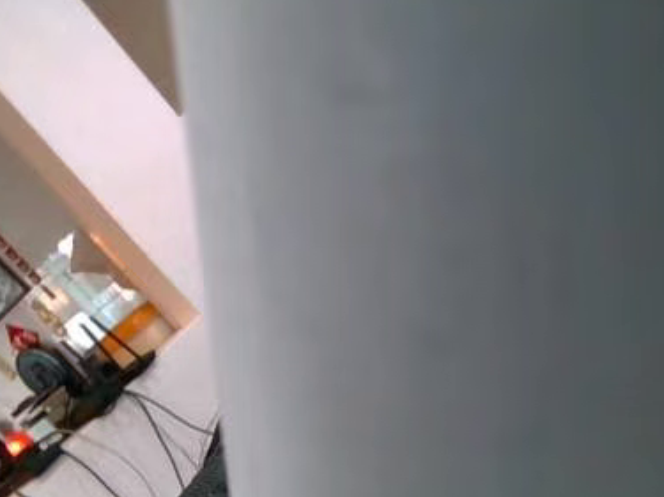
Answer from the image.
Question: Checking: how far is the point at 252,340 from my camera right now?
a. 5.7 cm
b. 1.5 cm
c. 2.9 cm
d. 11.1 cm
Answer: a. 5.7 cm

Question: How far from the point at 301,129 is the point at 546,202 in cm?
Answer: 1.7 cm

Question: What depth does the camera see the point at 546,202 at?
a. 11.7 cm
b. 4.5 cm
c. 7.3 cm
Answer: b. 4.5 cm

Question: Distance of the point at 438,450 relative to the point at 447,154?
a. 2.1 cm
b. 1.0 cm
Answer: a. 2.1 cm

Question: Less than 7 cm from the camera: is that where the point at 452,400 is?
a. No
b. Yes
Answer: b. Yes

